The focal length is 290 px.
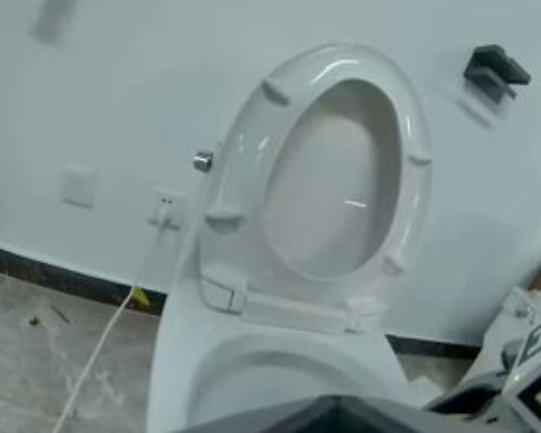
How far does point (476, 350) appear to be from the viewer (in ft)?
3.50

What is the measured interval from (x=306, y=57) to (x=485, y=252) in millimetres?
992

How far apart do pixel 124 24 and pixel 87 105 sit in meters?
0.21

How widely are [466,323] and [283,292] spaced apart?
1083 millimetres

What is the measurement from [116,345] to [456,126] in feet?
3.88

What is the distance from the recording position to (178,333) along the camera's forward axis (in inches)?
14.31

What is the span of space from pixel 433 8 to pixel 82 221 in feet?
3.72

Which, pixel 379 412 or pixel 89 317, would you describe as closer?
pixel 379 412

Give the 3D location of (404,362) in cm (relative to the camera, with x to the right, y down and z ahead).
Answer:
(52.9, 59.5, 99.9)

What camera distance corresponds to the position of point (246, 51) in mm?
686

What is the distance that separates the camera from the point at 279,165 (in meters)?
0.46

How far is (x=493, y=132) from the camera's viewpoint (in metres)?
0.77

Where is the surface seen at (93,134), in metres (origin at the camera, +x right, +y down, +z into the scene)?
(-0.459, -0.215, 0.730)

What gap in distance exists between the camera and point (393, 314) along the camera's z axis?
0.98m

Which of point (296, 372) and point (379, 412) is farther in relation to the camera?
point (296, 372)

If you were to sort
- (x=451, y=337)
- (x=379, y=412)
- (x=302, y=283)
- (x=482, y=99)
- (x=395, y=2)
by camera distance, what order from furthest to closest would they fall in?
(x=451, y=337), (x=482, y=99), (x=395, y=2), (x=302, y=283), (x=379, y=412)

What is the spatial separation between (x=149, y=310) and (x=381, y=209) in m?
0.79

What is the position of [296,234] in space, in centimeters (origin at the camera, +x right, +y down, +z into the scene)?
(4.3, 3.0, 48.7)

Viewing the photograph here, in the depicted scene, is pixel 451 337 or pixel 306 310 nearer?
pixel 306 310

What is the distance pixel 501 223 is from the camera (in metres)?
0.88

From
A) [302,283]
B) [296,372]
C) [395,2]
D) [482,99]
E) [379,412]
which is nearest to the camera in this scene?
[379,412]

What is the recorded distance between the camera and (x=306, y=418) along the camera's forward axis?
0.08 metres

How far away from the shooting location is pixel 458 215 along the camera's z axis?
860 millimetres
